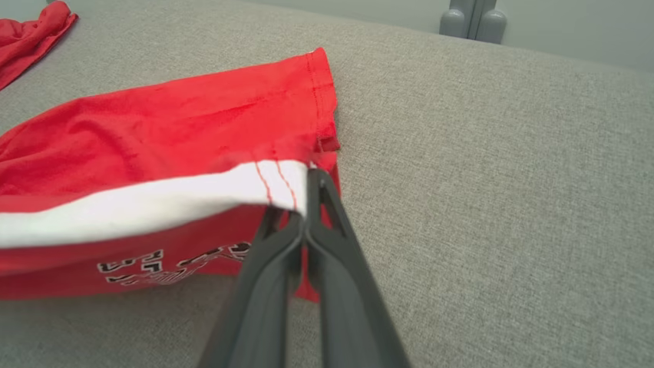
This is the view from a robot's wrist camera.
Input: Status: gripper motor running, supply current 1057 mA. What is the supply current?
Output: The supply current is 1057 mA.
Input: I want to know how far the spot at x=162, y=128 is from the camera.
Output: 275 millimeters
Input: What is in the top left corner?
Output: A piece of red cloth
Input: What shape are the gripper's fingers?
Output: They are long and narrow, tapering toward the tips.
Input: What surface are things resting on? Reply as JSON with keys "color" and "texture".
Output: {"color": "gray", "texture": "fabric-like"}
